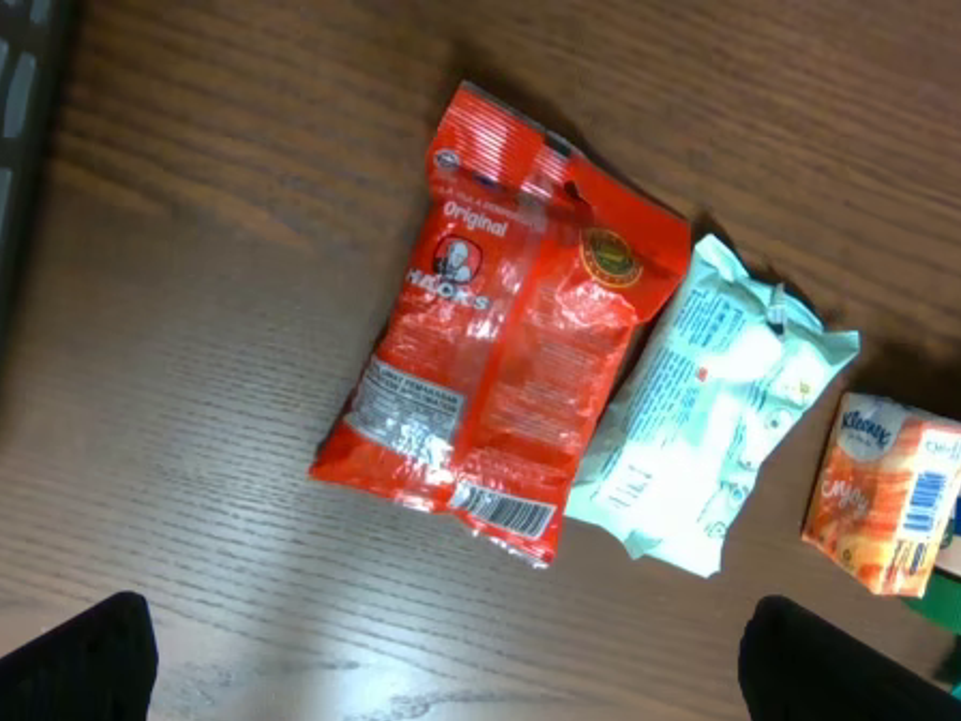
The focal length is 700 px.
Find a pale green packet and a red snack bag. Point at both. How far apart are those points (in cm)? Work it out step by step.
Pale green packet: at (734, 372), depth ~ 28.4 cm
Red snack bag: at (550, 260), depth ~ 26.0 cm
Difference across the image ~ 8.9 cm
Depth difference = 28.4 - 26.0 = 2.4 cm
Total distance = sqrt(difference across the image**2 + depth difference**2) = sqrt(8.9**2 + 2.4**2) = 9.2 cm
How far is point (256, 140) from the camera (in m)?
0.275
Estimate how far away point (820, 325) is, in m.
0.296
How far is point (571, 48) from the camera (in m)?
0.276
